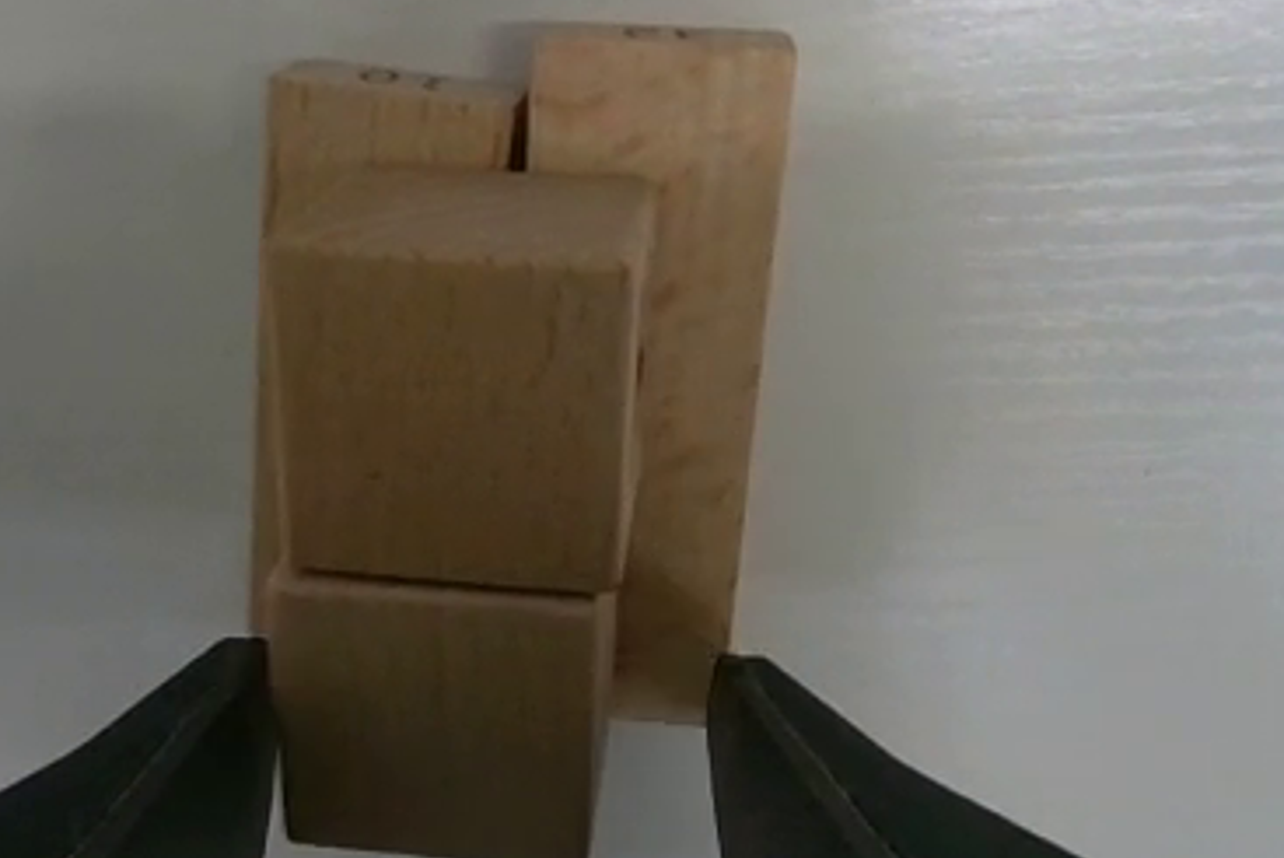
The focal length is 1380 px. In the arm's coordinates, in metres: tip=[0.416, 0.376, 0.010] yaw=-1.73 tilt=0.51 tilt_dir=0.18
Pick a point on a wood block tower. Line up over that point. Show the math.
Wood block tower: at (484, 376)
Spot straight below the gripper: (482, 679)
Gap right in the image ≈ 0.005 m
Gap up in the image ≈ 0.040 m
Image right, in the arm's axes = (cos(yaw), sin(yaw)) = (cos(-1.73), sin(-1.73)) = (-0.159, -0.987)
Image up, in the arm's axes = (-sin(yaw), cos(yaw)) = (0.987, -0.159)
Move = gap right × image right + gap up × image up = 0.005 × (-0.159, -0.987) + 0.040 × (0.987, -0.159) = (0.039, -0.011) m
Target = tip + move = (0.416, 0.376) + (0.039, -0.011) = (0.455, 0.365) m
Length of the move = √(0.039² + (-0.011)²) = 0.041 m
Lined up already (within 0.02 m)? 0.041 ≥ 0.02, so no
